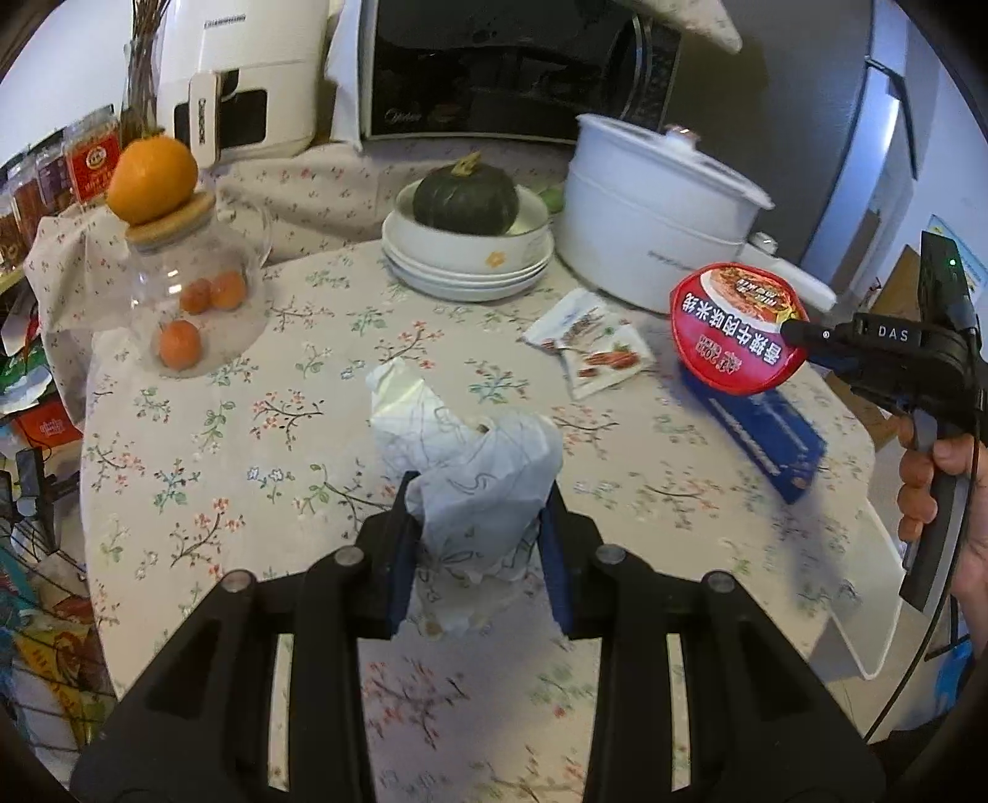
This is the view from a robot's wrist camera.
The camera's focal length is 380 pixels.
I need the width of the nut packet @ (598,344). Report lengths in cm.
Probably around 8.4 cm.
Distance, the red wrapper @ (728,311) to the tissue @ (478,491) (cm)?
Somewhere around 24.7 cm.
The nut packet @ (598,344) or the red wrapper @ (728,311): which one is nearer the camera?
The red wrapper, by the look of it.
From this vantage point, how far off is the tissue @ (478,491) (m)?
0.095 m or so.
